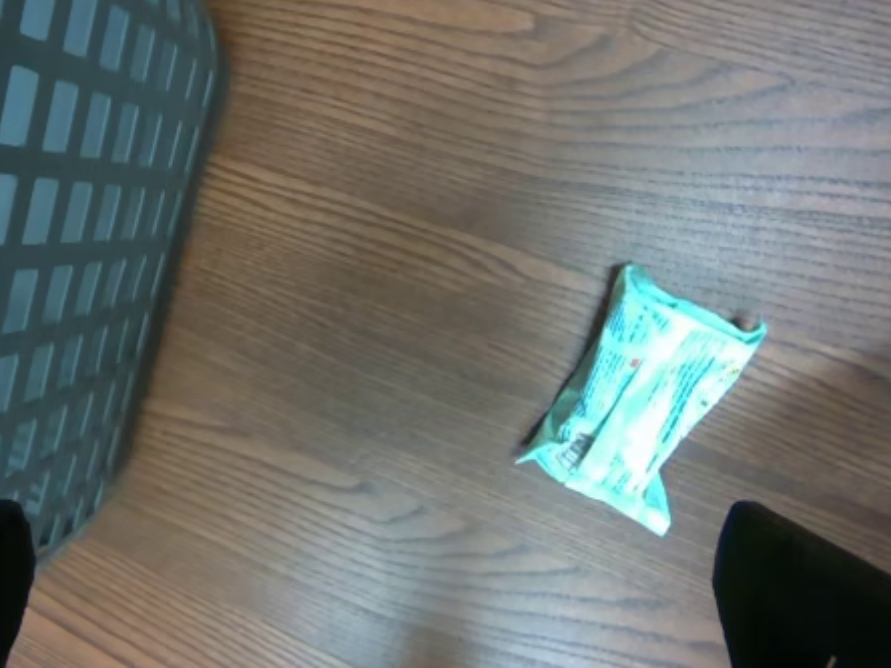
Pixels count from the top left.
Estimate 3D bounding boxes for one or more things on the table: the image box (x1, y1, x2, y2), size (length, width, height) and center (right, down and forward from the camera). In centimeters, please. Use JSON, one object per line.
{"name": "light teal packet", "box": [520, 265, 767, 536], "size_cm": [12.0, 8.1, 1.7], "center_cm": [10.5, 3.5, 36.9]}

